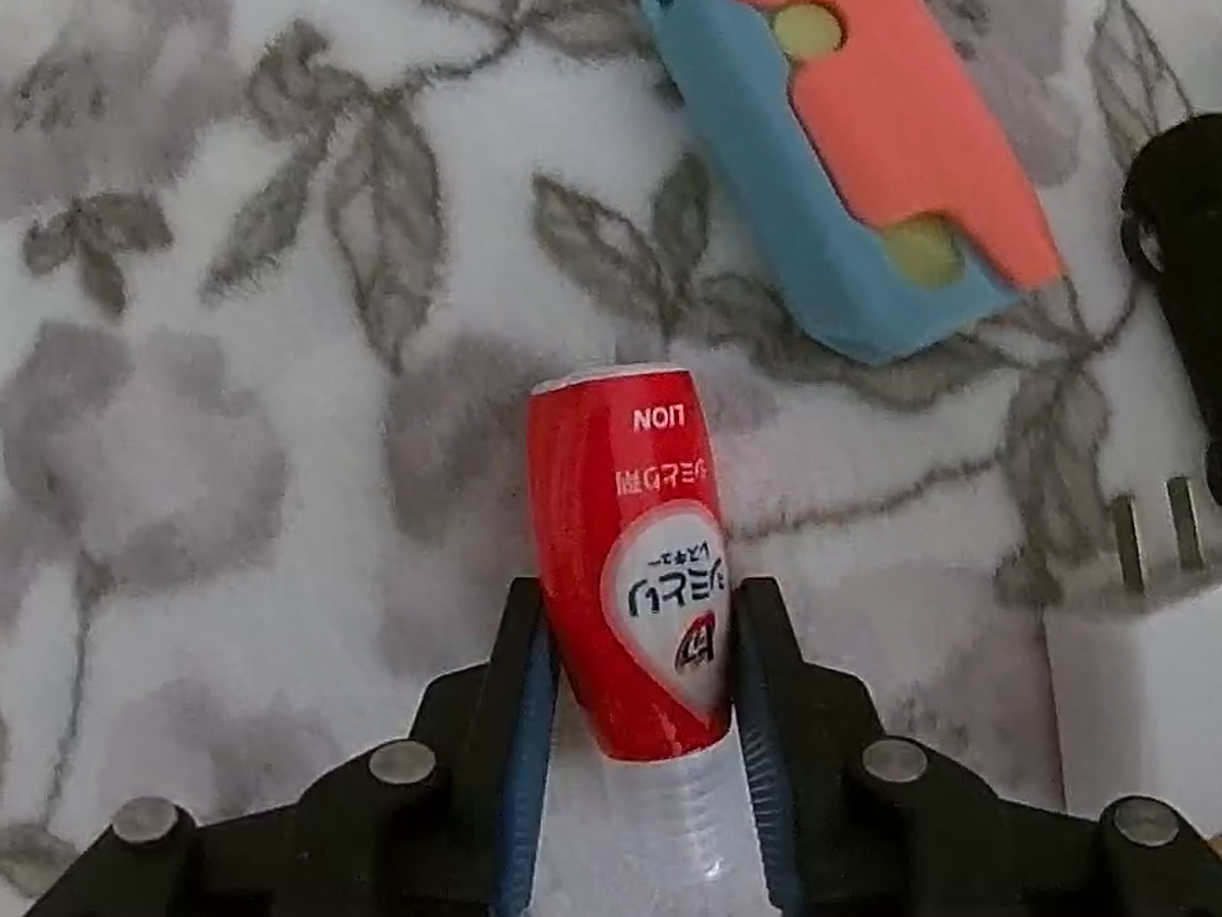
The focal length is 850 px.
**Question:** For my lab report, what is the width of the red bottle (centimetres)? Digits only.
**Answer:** 2.7

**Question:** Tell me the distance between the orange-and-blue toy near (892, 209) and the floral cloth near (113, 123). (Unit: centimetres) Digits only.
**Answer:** 16.4

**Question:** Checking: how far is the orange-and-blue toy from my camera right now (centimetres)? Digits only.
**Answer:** 12.9

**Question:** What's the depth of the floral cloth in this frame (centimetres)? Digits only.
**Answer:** 15.7

